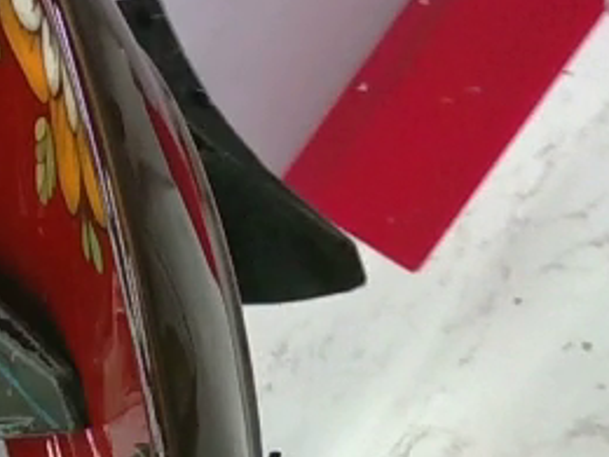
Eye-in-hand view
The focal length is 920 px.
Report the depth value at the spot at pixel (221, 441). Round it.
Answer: 11 cm
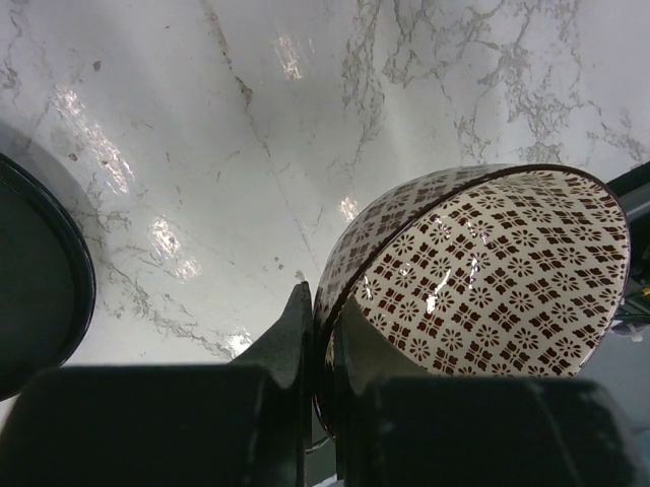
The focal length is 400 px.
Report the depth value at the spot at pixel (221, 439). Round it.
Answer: 3 cm
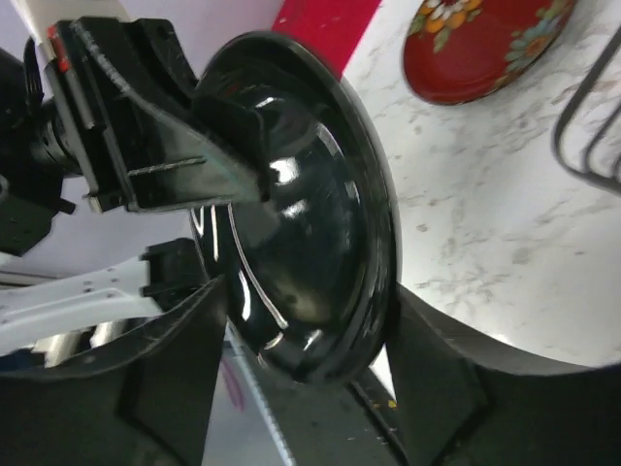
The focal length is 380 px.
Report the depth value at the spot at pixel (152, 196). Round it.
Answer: 21 cm
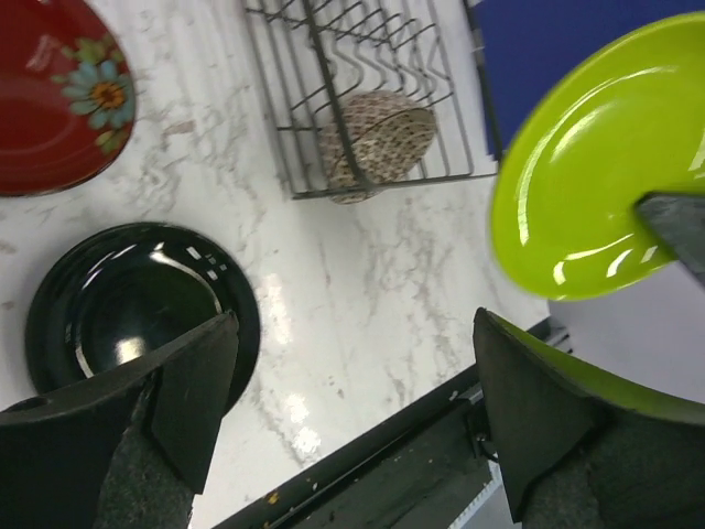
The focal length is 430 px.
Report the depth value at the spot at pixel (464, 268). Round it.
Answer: 60 cm
